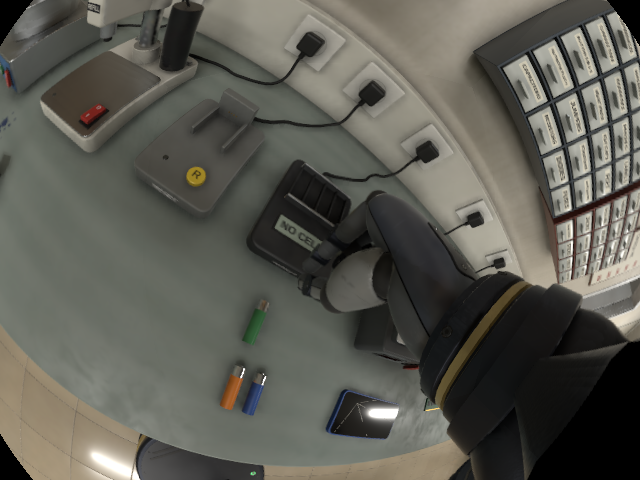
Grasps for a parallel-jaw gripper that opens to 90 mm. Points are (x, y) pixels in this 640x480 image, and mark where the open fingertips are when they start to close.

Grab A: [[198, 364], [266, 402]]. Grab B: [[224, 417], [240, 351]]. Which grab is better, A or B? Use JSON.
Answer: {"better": "B", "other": "blocked"}

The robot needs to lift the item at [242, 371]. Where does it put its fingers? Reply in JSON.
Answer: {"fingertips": [[223, 412], [241, 357]]}

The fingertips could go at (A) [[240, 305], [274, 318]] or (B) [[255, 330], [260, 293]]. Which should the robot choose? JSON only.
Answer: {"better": "A", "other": "finger_hits_object"}

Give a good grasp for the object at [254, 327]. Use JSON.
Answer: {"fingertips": [[240, 314], [269, 328]]}

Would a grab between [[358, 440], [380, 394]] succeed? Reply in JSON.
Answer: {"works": true}

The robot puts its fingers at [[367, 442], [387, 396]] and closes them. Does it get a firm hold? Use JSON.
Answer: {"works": true}

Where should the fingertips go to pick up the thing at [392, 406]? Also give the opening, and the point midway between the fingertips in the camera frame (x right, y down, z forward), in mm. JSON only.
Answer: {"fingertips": [[355, 442], [376, 391]], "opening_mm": 90, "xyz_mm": [70, 268, 262]}

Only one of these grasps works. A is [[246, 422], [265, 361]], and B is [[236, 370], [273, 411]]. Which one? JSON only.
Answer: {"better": "A", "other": "blocked"}

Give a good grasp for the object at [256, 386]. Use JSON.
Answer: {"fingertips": [[241, 426], [267, 356]]}

